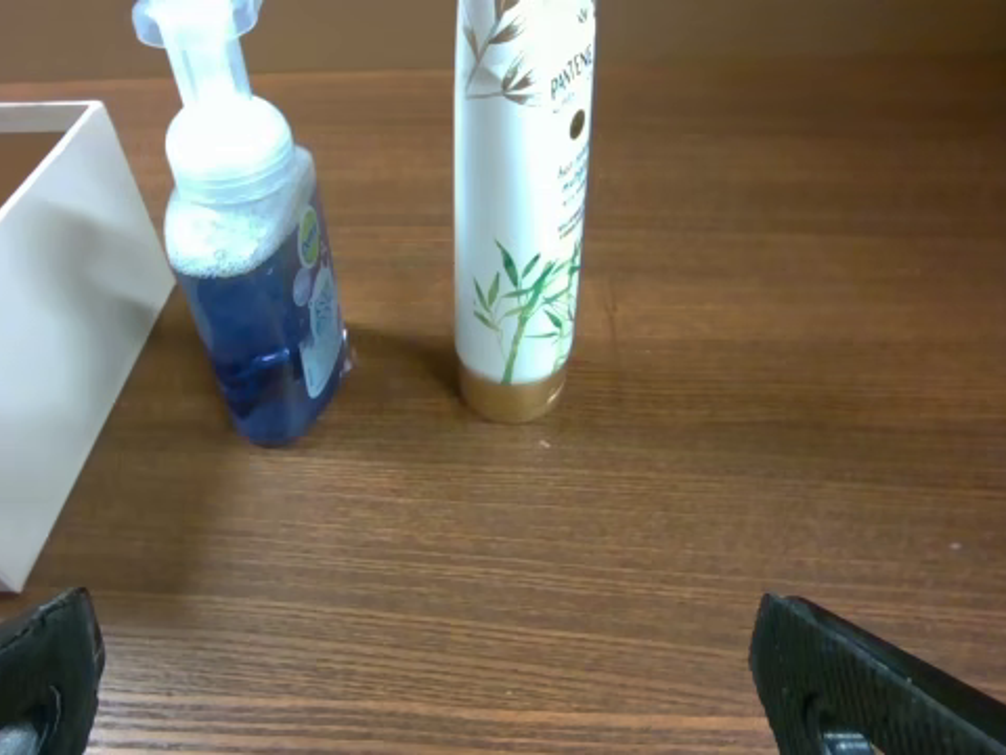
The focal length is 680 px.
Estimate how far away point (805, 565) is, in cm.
24.4
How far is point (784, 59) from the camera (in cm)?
55.3
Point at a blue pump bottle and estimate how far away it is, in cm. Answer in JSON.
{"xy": [256, 273], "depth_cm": 23.4}
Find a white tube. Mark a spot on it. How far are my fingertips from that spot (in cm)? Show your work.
Where the fingertips would meet: at (443, 625), depth: about 9.5 cm
White tube: at (522, 210), depth: about 22.1 cm
Forward = object depth - fingertip depth = 22.1 - 9.5 = 12.6 cm
Right of the fingertips: about 2.6 cm
Down from the fingertips: about -8.8 cm
Distance = sqrt(forward^2 + right^2 + down^2) = sqrt(12.6^2 + 2.6^2 + (-8.8)^2) = 15.6 cm
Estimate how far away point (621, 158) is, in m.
0.45
